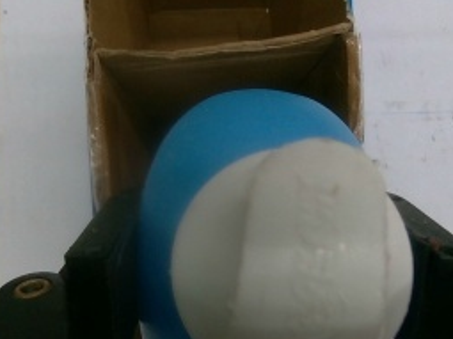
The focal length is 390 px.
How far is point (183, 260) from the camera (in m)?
0.06
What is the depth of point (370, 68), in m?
0.31
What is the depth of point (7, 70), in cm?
31.6
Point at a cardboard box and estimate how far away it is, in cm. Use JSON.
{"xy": [198, 36], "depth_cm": 30.6}
